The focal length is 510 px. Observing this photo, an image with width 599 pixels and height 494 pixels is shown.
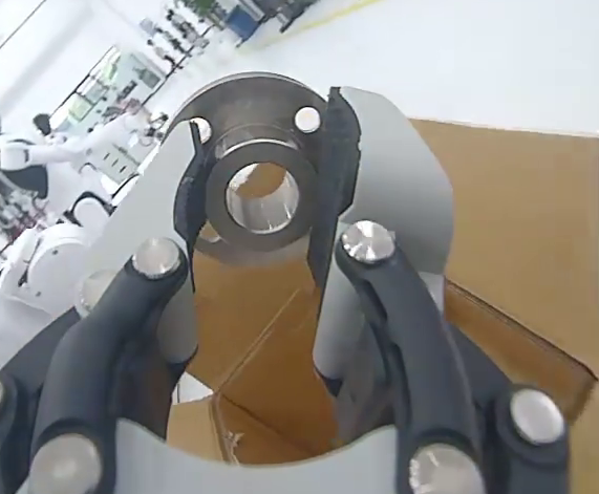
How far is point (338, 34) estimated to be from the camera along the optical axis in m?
3.845

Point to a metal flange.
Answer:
(228, 102)

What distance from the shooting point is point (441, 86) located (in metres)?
2.169

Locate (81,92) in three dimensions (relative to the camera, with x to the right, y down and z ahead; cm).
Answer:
(-297.0, -200.0, 633.6)

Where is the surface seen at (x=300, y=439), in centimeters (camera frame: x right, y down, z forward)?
(-0.3, 20.1, 58.0)

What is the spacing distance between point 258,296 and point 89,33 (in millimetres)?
7193

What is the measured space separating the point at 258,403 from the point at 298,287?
0.414 feet

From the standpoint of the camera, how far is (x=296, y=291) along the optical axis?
1.758 feet

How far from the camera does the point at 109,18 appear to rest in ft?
21.008

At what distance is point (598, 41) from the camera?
1.548 m

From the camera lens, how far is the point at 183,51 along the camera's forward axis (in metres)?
6.380

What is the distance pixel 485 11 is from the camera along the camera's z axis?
7.320 ft

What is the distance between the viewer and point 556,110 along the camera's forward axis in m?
1.545
